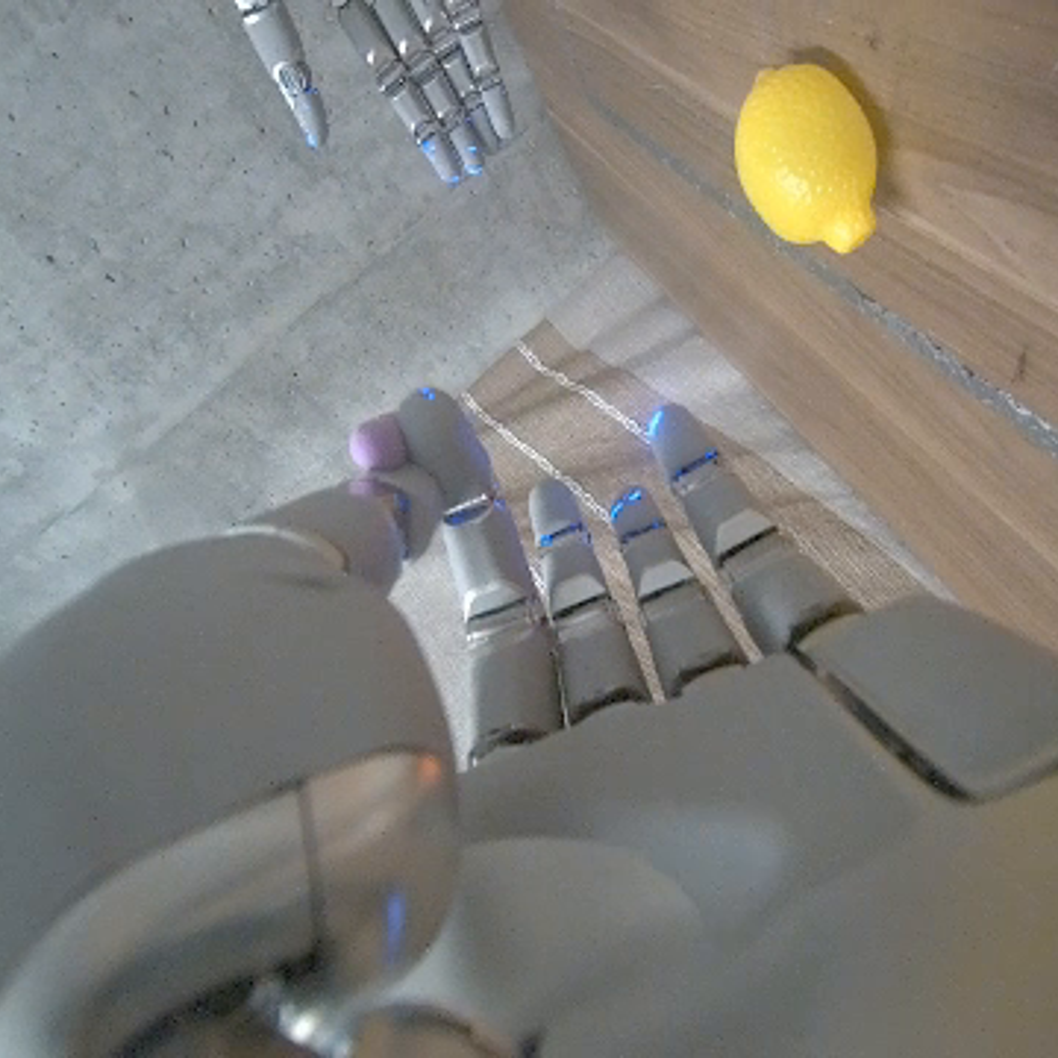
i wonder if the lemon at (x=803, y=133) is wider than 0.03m yes
